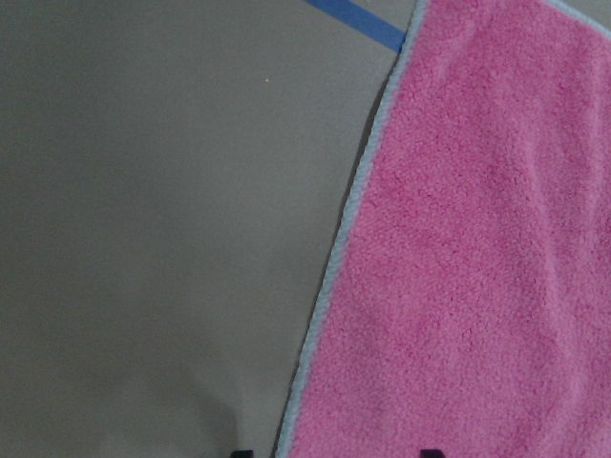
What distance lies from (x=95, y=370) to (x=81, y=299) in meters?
0.025

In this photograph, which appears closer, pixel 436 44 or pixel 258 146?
pixel 258 146

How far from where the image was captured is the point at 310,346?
0.557ft

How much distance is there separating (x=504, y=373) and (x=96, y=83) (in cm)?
19.9

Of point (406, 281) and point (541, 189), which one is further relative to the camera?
point (541, 189)

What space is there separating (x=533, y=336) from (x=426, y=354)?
0.175 feet

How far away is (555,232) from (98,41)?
8.10 inches

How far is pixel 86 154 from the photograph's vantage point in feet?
0.507

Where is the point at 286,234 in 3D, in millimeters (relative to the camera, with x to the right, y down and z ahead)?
(-7, 1, 172)

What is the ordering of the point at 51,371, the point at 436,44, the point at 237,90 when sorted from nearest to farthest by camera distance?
the point at 51,371
the point at 237,90
the point at 436,44

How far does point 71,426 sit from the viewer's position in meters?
0.148

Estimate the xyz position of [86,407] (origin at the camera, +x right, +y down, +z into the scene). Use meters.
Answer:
(-0.074, 0.060, 0.150)

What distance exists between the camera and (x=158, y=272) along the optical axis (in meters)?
0.159

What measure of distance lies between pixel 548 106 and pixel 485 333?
0.110 meters

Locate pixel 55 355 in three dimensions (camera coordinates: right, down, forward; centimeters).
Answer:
(-8.4, 4.2, 14.8)

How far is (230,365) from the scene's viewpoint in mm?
163

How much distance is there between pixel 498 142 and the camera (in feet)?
0.641

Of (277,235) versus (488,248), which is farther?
(488,248)

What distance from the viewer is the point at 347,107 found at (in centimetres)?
18.2

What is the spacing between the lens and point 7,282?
14.6cm

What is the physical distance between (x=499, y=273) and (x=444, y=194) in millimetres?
43

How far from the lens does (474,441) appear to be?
0.606ft

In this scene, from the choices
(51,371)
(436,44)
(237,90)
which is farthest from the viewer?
(436,44)
